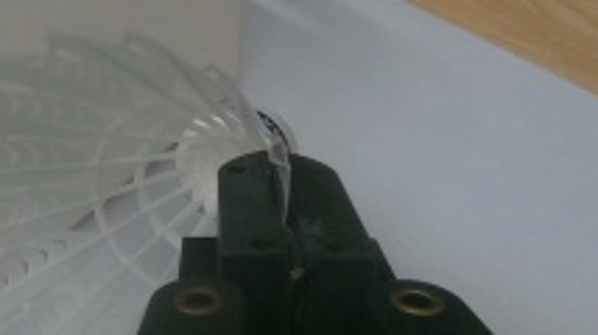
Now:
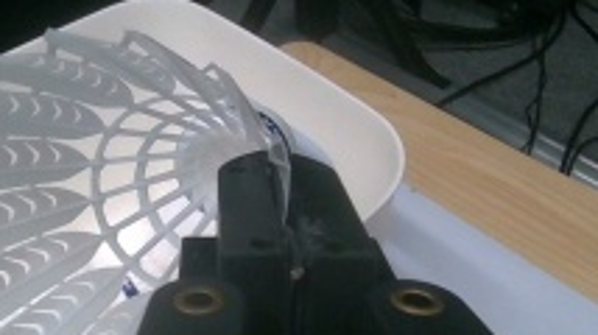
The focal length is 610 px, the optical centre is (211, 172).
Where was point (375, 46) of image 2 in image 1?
out of view
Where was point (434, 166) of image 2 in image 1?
out of view
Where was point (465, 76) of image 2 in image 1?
out of view
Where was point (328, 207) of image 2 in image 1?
on the gripper
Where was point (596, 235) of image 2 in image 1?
out of view
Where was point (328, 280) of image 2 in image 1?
on the gripper
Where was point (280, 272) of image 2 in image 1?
on the gripper
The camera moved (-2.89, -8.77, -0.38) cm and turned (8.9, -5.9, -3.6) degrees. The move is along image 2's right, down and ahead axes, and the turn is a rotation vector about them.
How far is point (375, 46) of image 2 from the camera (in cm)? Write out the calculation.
In image 1: out of view, so can't triangulate
Estimated depth ≈ 153.7 cm
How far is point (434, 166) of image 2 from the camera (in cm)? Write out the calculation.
In image 1: out of view, so can't triangulate
Estimated depth ≈ 44.0 cm
